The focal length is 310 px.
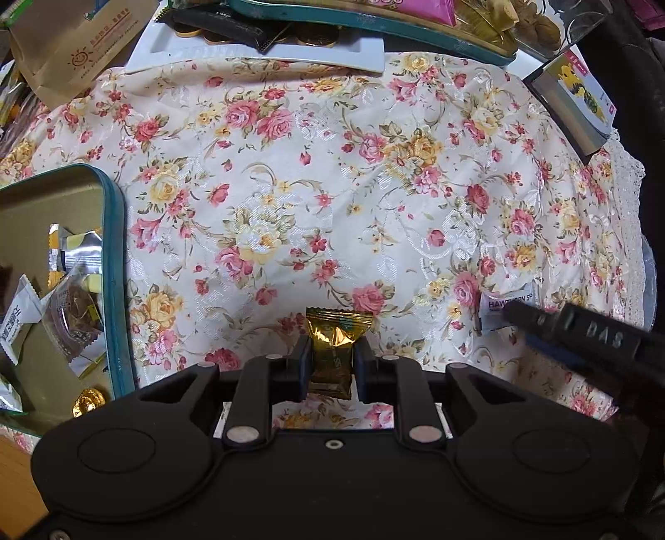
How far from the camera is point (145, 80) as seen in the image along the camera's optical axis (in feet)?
0.567

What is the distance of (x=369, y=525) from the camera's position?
0.122 ft

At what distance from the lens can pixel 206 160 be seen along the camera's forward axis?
201 mm

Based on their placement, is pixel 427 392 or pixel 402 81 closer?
pixel 427 392

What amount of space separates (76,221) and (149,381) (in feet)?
0.451

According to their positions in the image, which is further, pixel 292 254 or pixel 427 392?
pixel 292 254

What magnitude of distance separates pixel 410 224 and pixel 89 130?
283 millimetres

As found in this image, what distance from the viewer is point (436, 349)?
21.2 centimetres

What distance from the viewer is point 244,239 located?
0.663ft

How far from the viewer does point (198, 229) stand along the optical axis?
7.69 inches

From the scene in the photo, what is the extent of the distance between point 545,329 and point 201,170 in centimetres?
24.2

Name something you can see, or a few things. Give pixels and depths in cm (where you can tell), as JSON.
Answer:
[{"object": "brown paper bag", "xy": [70, 45]}, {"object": "open teal-rimmed tin", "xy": [112, 270], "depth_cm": 16.4}, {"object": "white hawthorn packet", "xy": [504, 305]}, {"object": "white tray", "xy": [272, 53], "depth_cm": 19.7}, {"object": "small gold-wrapped candy", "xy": [334, 353], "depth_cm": 14.0}, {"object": "flowered tablecloth", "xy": [332, 187], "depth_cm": 21.3}]

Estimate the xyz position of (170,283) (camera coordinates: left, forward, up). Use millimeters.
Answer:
(112, 190, -8)

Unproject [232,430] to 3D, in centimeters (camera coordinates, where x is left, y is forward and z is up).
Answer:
(2.3, 6.1, -3.6)

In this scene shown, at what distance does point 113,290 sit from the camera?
164 millimetres

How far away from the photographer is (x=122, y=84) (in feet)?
0.547

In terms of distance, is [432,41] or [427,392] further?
[432,41]

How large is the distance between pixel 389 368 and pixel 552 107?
0.360 m
